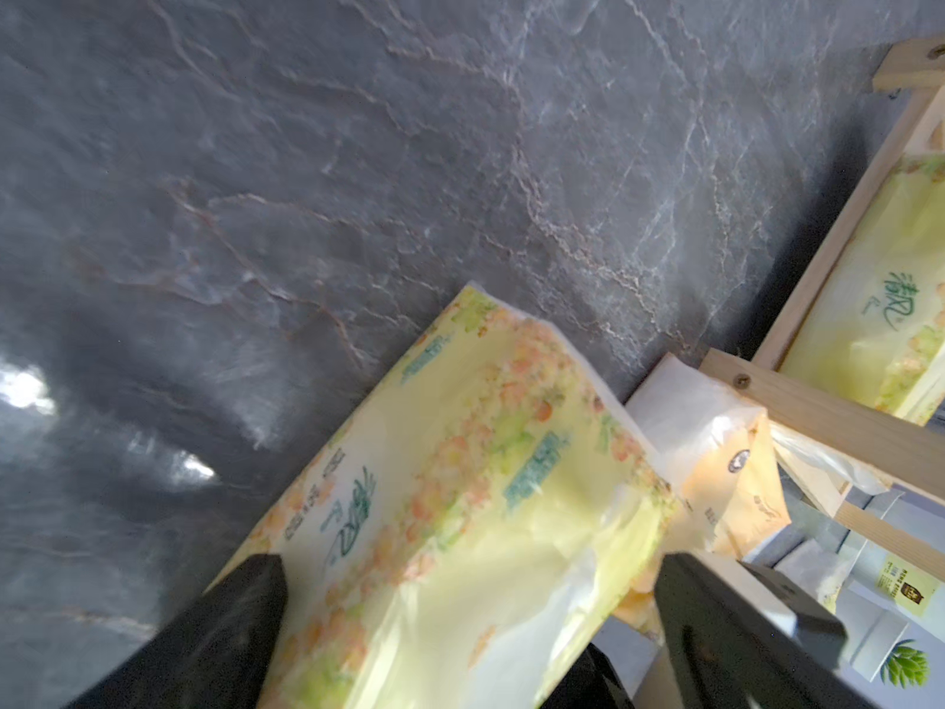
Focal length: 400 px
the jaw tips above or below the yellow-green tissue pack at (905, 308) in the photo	below
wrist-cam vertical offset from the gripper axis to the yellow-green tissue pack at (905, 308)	3.1 centimetres up
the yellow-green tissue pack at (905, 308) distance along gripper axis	8.4 centimetres
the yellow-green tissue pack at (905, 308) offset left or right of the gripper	17.4 centimetres right
